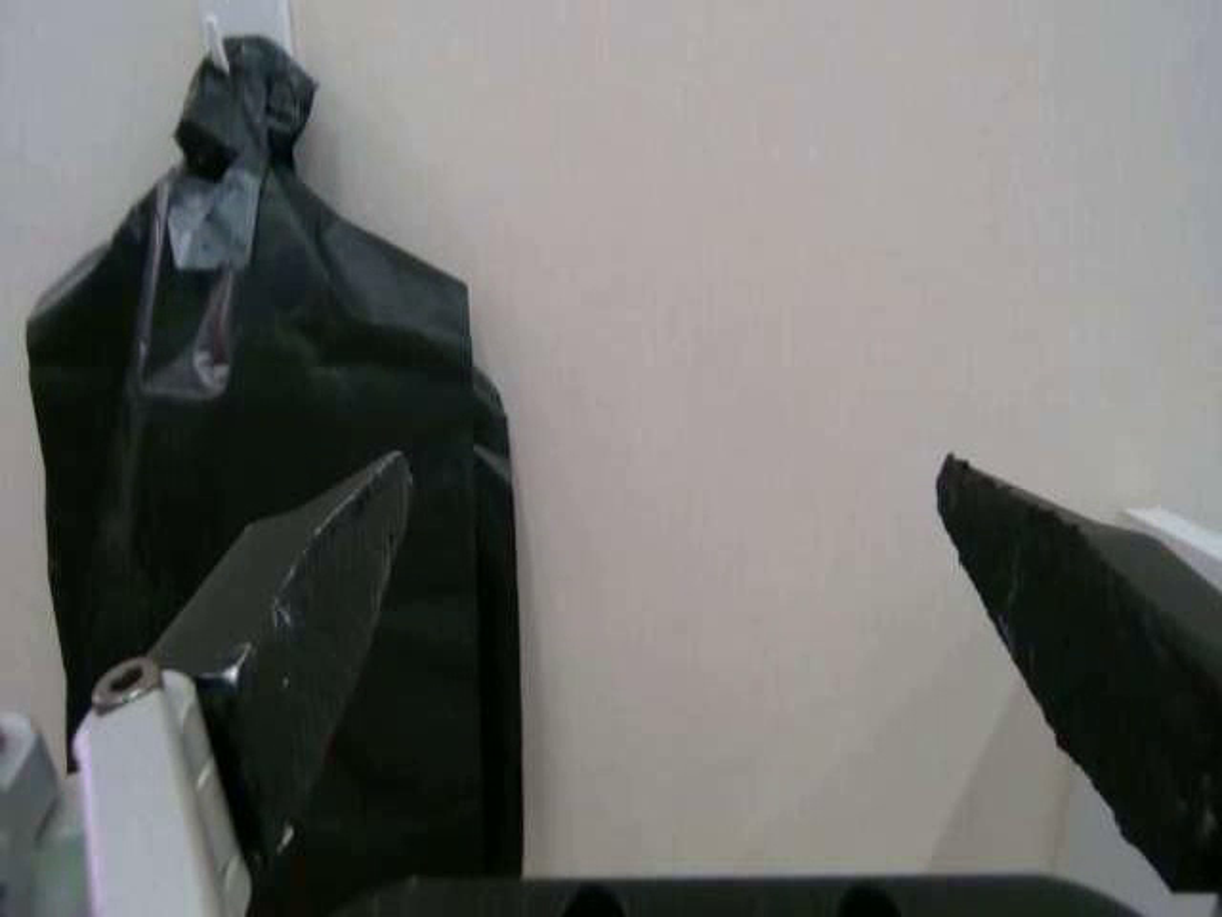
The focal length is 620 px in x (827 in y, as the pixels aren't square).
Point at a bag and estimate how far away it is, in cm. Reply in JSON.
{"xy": [239, 352], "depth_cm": 34.1}
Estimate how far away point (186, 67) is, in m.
0.38
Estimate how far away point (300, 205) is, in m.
0.35
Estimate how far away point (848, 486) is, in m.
0.42
